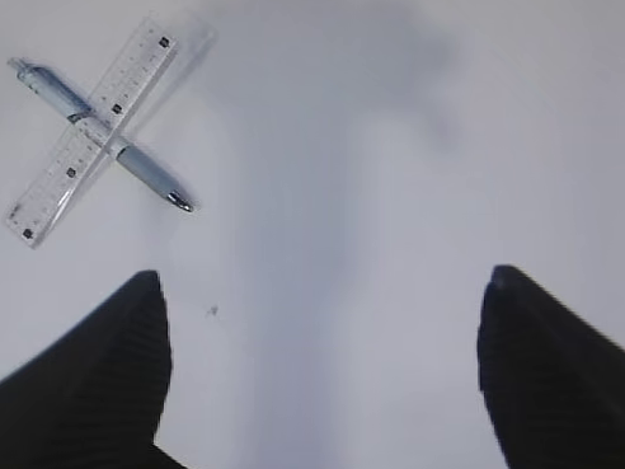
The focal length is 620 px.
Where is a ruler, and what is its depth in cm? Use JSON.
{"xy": [149, 51], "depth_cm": 36.6}
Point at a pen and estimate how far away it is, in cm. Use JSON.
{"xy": [41, 80], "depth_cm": 38.6}
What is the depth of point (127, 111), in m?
0.371
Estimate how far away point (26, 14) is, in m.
0.398
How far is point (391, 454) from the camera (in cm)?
35.8
